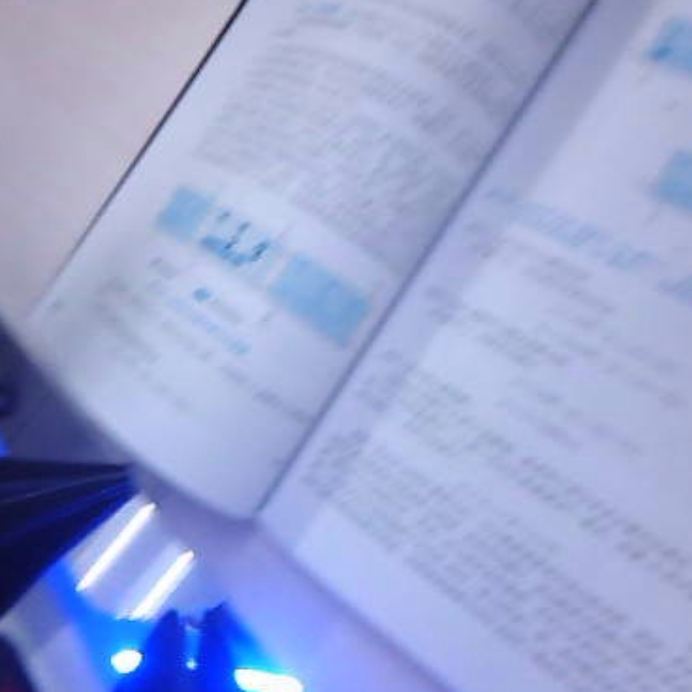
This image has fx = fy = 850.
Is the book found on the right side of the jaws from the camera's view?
Yes

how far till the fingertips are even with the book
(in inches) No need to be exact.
About 7in

